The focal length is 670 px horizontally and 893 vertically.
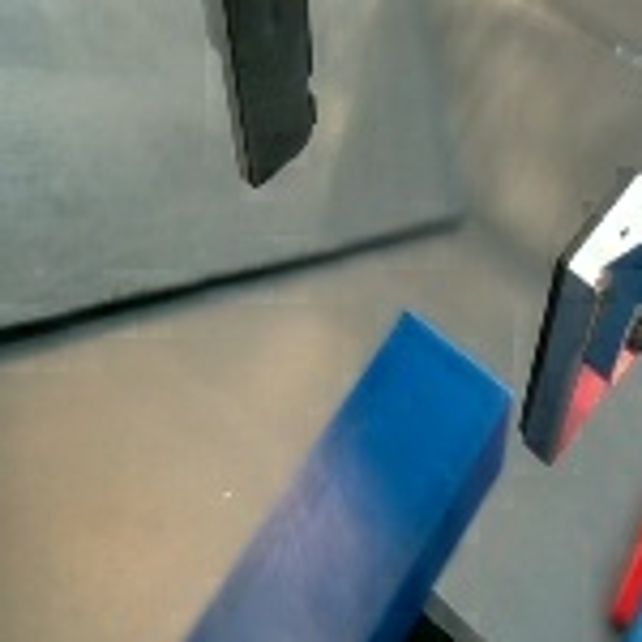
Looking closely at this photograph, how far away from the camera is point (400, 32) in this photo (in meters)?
0.57

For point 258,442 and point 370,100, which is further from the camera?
point 370,100

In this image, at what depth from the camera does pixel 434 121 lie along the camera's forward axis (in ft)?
1.91

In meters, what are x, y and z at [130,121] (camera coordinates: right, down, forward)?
(-0.090, -0.071, 0.333)

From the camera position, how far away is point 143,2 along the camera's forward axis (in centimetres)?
35.9

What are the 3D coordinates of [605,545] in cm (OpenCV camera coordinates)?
(13.2, 7.8, 29.6)

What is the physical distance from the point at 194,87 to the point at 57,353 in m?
0.15

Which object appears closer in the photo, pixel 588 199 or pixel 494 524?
pixel 494 524

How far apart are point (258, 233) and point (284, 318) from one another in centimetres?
4.7

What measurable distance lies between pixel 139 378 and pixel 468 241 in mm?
350

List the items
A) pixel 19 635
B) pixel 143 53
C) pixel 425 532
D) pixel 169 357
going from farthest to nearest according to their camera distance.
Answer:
pixel 143 53, pixel 169 357, pixel 19 635, pixel 425 532

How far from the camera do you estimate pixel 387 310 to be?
0.41m

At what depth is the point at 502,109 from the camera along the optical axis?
0.57m

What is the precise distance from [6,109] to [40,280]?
55 mm

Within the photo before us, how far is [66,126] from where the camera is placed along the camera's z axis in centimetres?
30.5

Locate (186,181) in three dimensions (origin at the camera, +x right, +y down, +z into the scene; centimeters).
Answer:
(-6.8, -5.2, 35.0)

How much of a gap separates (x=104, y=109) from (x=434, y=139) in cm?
32.3

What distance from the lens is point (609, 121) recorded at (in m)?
0.53

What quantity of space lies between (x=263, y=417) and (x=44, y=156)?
123 mm

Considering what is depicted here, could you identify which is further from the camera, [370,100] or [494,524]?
[370,100]

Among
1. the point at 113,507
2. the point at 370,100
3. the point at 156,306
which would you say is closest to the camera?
the point at 113,507

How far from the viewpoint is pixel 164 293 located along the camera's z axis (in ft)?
1.07

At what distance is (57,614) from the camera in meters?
0.19
